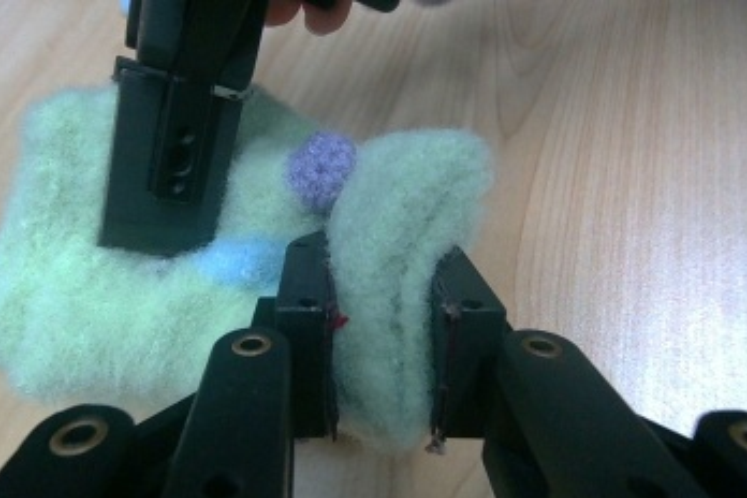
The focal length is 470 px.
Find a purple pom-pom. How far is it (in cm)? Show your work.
Location: (320, 162)
Endpoints: (300, 200), (336, 134)
Apparent span = sqrt((336 - 300)**2 + (200 - 134)**2) = 75 px
Physical span ~ 1.7 cm
Depth = focal length * physical span / apparent span = 470 * 1.7 / 75 = 10.7 cm
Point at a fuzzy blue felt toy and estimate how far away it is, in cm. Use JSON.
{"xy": [97, 320], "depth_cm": 8.7}
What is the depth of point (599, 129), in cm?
15.6
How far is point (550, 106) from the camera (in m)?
0.166
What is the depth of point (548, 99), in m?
0.168
